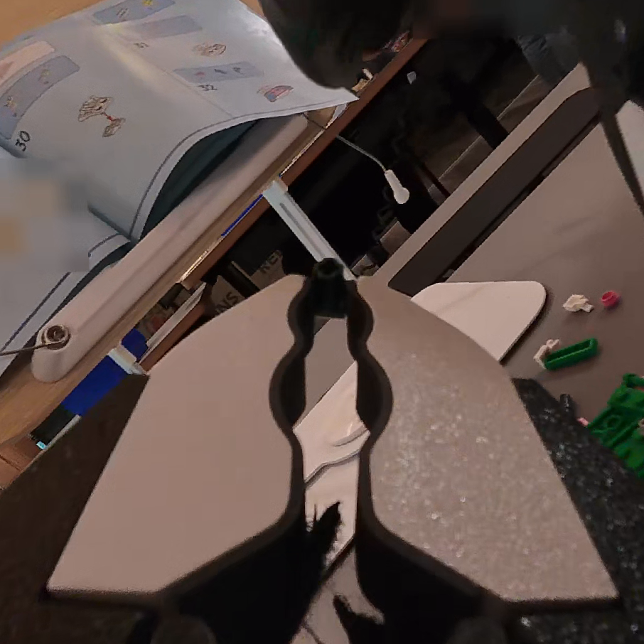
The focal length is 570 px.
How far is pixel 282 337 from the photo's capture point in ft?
0.345

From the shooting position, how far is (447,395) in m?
0.092

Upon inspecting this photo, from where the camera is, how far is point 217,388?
0.304ft

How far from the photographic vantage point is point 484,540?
0.069 m

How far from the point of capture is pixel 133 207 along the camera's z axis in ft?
0.914

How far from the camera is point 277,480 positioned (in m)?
0.077
